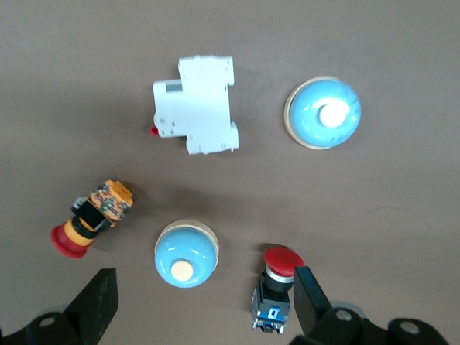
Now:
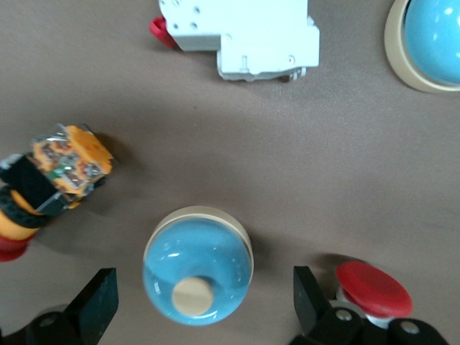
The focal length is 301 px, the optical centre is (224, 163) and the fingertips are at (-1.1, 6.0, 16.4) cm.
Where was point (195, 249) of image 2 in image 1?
[182, 245]
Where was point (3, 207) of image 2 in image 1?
[76, 228]
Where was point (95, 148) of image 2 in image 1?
[123, 192]
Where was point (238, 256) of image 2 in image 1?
[206, 247]
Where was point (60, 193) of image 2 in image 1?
[106, 219]
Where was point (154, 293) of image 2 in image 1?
[162, 270]
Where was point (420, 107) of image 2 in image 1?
[307, 156]
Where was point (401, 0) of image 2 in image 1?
[288, 100]
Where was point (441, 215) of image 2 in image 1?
[328, 216]
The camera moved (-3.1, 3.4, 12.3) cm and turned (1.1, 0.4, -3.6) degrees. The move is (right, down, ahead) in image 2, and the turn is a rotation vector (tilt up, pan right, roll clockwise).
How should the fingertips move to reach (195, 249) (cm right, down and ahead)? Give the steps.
Same point in image 1: (182, 245)
Lens distortion: small
Without the rotation = (182, 245) rotated by (-1.1, -0.4, 3.6) degrees = (174, 248)
Parallax in x = 174 - 195 = -21 px
Pixels from centre = 174 - 224 = -50 px
Depth = (focal length · move right - pixels from centre · move ahead) / parallax = (301 · (-3.1) - (-50) · 12.3) / (-21) = (-933.1 - (-615)) / (-21) = -318.1 / (-21) = 15.1 cm
Right of the camera = (x - centre x) · depth / focal length = (195 - 224) · 15.1 / 301 = -1.5 cm
Down from the camera = (y - centre y) · depth / focal length = (249 - 163) · 15.1 / 301 = 4.3 cm
From the fingertips = (right, down, depth) - fingertips = (-1.5, 4.3, 15.1) - (-1.1, 6.0, 16.4) = (-0.4, -1.7, -1.3) cm
Between the fingers? maybe
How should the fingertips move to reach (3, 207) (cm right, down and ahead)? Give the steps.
Same point in image 1: (76, 228)
Lens distortion: small
Without the rotation = (76, 228) rotated by (-1.1, -0.4, 3.6) degrees = (69, 225)
Parallax in x = 69 - 3 = 66 px
Pixels from centre = 69 - 224 = -155 px
Depth = (focal length · move right - pixels from centre · move ahead) / parallax = (301 · (-3.1) - (-155) · 12.3) / 66 = (-933.1 - (-1906.5)) / 66 = 973.4 / 66 = 14.7 cm
Right of the camera = (x - centre x) · depth / focal length = (3 - 224) · 14.7 / 301 = -10.8 cm
Down from the camera = (y - centre y) · depth / focal length = (207 - 163) · 14.7 / 301 = 2.1 cm
From the fingertips = (right, down, depth) - fingertips = (-10.8, 2.1, 14.7) - (-1.1, 6.0, 16.4) = (-9.7, -3.9, -1.7) cm
Between the fingers? no
